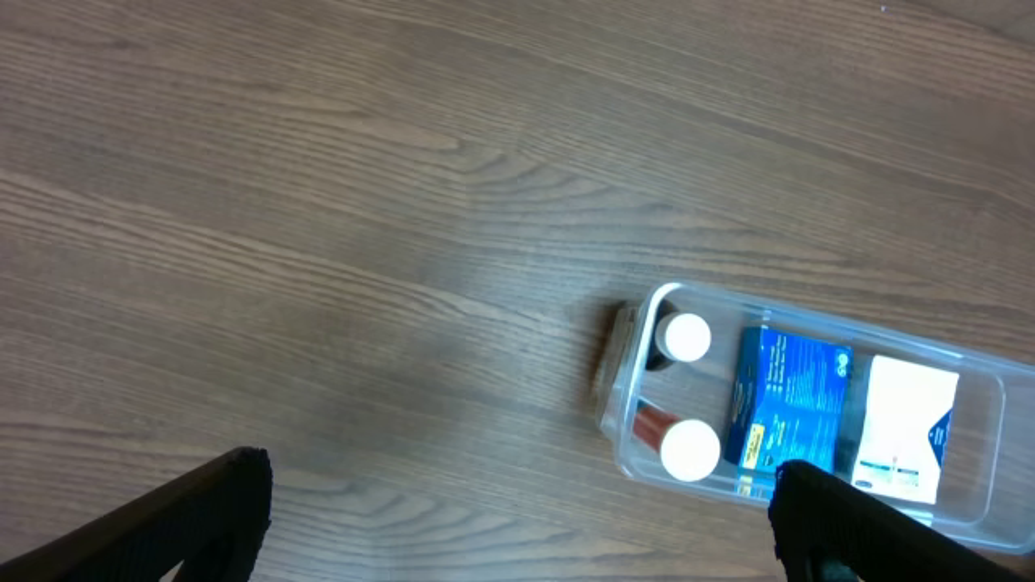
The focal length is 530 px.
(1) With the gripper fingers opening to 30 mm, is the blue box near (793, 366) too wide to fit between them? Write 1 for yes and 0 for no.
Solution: 1
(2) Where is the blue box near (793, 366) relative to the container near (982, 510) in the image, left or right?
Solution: left
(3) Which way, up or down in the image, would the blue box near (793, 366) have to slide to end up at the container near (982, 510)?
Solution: down
